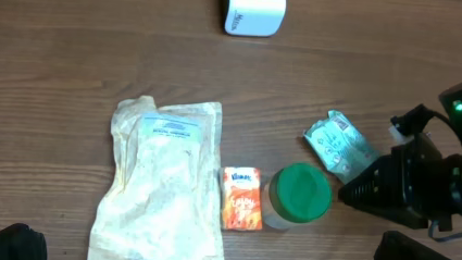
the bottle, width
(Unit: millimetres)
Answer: 80 millimetres
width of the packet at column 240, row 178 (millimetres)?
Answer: 47 millimetres
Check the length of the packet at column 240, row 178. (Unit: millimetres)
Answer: 75 millimetres
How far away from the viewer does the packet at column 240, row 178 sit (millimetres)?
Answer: 441 millimetres
